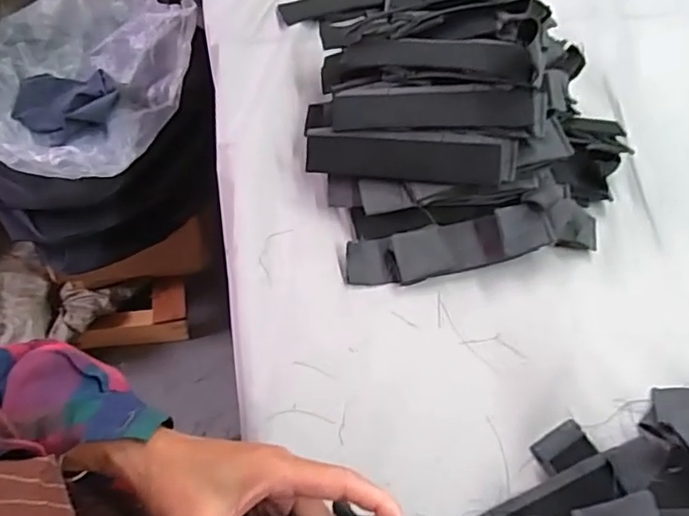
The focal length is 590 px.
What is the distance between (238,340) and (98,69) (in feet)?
2.299

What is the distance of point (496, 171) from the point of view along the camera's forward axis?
546 millimetres

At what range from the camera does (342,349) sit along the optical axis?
53.6 centimetres

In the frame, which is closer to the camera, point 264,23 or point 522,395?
point 522,395

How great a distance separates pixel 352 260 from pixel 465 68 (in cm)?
20.7

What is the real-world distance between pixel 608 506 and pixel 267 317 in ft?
0.974

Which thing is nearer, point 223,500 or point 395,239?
point 223,500

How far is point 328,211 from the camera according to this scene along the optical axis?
61.0 centimetres

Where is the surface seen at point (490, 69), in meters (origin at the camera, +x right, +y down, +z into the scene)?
(0.133, -0.173, 0.547)

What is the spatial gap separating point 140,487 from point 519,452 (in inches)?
12.36

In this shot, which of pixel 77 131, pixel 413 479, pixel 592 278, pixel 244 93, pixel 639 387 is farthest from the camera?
pixel 77 131

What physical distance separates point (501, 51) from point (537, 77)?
4.1 cm

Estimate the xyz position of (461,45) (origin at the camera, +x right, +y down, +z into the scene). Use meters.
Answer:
(0.111, -0.204, 0.570)

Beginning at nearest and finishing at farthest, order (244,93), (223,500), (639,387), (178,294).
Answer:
(223,500)
(639,387)
(244,93)
(178,294)

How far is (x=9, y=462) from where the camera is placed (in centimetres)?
26.0

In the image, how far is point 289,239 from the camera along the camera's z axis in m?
0.585

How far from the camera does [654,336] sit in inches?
22.63

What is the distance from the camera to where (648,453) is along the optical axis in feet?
1.635

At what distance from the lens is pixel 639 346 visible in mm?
567

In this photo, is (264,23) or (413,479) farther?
(264,23)

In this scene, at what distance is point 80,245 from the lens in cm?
94.0

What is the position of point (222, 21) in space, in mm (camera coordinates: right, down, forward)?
(-160, -310, 753)

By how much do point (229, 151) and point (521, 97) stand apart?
303mm
